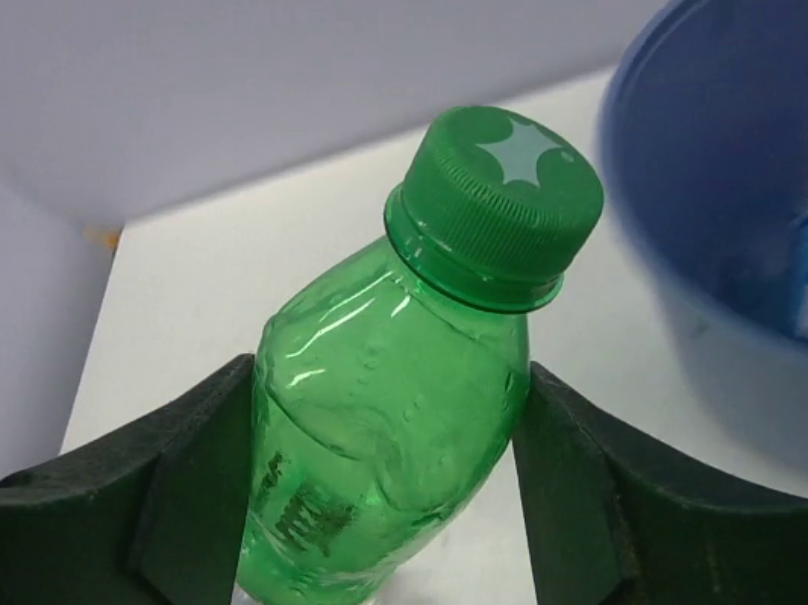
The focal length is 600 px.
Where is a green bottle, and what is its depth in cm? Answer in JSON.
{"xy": [391, 367], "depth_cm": 11.5}
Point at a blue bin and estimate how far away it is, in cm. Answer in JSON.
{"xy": [722, 96], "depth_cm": 33.5}
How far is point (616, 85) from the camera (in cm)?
28.7
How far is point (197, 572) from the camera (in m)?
0.099
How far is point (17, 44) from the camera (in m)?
0.633
